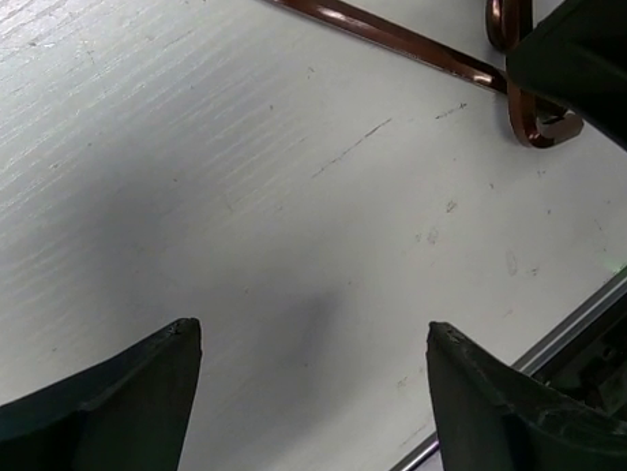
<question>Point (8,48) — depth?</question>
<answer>15.1 cm</answer>
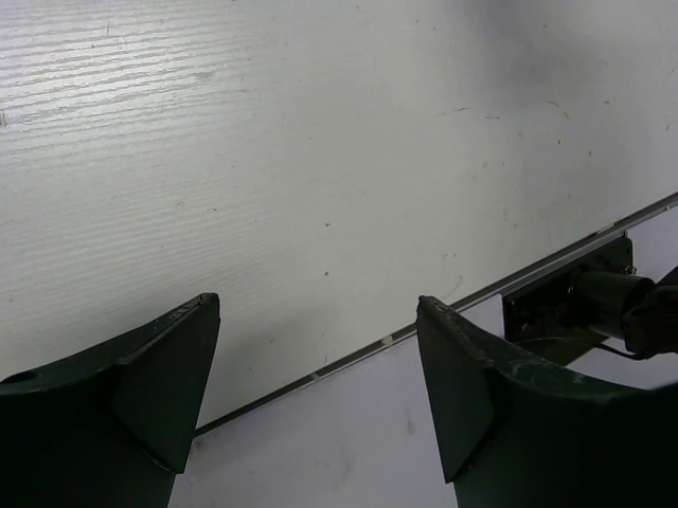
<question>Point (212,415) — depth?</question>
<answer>27.1 cm</answer>
